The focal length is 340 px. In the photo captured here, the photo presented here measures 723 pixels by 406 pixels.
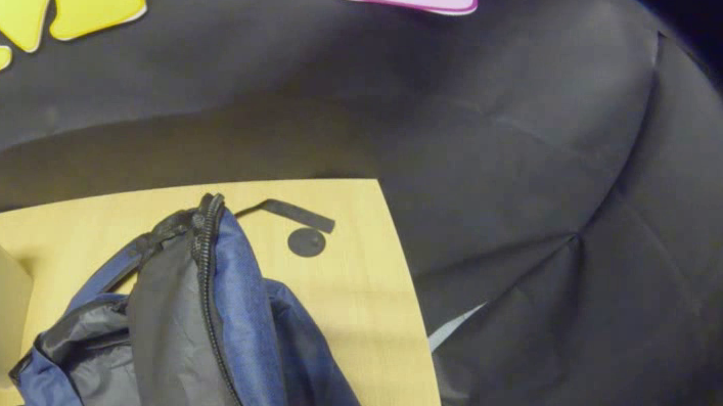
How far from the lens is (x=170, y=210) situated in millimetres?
508

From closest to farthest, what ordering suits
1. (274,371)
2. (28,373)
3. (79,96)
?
1. (274,371)
2. (28,373)
3. (79,96)

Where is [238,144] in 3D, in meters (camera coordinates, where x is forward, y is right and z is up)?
(0.503, -0.182, 0.112)

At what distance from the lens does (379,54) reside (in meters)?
0.422

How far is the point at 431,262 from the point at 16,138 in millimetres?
867

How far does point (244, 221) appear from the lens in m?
0.512

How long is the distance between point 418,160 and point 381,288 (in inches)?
10.26

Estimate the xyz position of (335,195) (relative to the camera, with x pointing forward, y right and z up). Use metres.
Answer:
(0.594, -0.043, 0.015)

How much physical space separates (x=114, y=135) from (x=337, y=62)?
342 mm

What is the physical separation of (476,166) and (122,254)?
0.600 m

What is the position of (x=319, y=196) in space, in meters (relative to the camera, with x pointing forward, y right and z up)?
(0.585, -0.071, 0.013)

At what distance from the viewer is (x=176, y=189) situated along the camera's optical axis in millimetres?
548

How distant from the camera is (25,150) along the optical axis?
0.360 metres

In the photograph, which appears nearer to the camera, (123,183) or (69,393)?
(69,393)

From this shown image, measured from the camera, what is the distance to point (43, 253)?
0.393 m

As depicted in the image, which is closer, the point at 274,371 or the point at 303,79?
the point at 274,371

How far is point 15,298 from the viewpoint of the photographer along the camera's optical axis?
0.942 ft

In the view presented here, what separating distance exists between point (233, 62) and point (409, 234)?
48.6 cm

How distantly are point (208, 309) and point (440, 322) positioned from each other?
2.934ft

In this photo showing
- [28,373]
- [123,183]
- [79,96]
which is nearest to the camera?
[28,373]

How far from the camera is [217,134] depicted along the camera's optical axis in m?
0.472

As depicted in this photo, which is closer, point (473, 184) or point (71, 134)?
point (71, 134)

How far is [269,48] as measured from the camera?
15.08 inches
